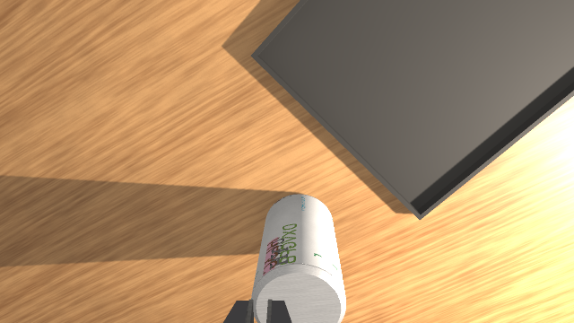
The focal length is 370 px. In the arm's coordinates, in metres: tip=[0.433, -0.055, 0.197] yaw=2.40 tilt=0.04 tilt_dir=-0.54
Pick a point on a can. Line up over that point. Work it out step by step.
Can: pixel (300, 263)
Where the gripper would land: (283, 152)
Error right in the picture: about 0.017 m
Error up in the picture: about -0.040 m
Picture right, in the arm's axes = (cos(yaw), sin(yaw)) = (cos(2.40), sin(2.40)) = (-0.737, 0.675)
Picture up, in the arm's axes = (-sin(yaw), cos(yaw)) = (-0.675, -0.737)
Move = error right * picture right + error up * picture up = 0.017 * (-0.737, 0.675) + (-0.040) * (-0.675, -0.737) = (0.014, 0.041) m
Target = tip + move = (0.433, -0.055) + (0.014, 0.041) = (0.447, -0.014) m
Length of the move = sqrt(0.014^2 + 0.041^2) = 0.043 m
Lined up already (within 0.02 m)? 0.043 >= 0.02, so no
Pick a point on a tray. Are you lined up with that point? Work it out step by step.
Tray: pixel (425, 82)
Where the gripper would land: (283, 152)
Error right in the picture: about 0.121 m
Error up in the picture: about 0.065 m
Picture right, in the arm's axes = (cos(yaw), sin(yaw)) = (cos(2.40), sin(2.40)) = (-0.737, 0.675)
Picture up, in the arm's axes = (-sin(yaw), cos(yaw)) = (-0.675, -0.737)
Move = error right * picture right + error up * picture up = 0.121 * (-0.737, 0.675) + 0.065 * (-0.675, -0.737) = (-0.133, 0.034) m
Target = tip + move = (0.433, -0.055) + (-0.133, 0.034) = (0.300, -0.021) m
Length of the move = sqrt((-0.133)^2 + 0.034^2) = 0.137 m
Lined up (within 0.02 m)? 0.137 >= 0.02, so no
